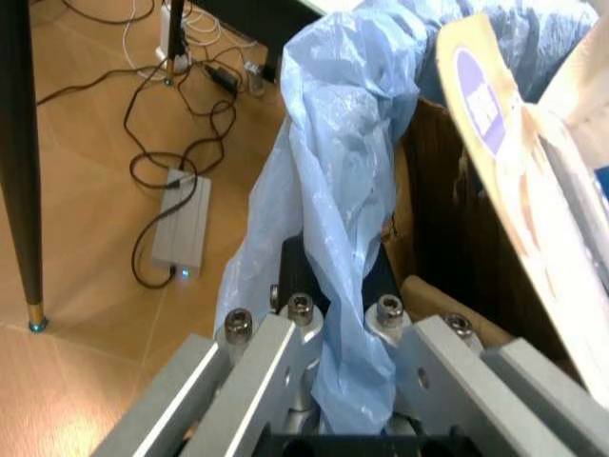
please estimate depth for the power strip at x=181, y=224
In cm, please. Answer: 91.4 cm.
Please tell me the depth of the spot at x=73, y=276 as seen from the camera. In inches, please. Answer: 30.8 in.
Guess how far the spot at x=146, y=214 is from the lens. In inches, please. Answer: 36.3 in.
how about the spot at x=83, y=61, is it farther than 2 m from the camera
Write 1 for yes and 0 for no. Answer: 0
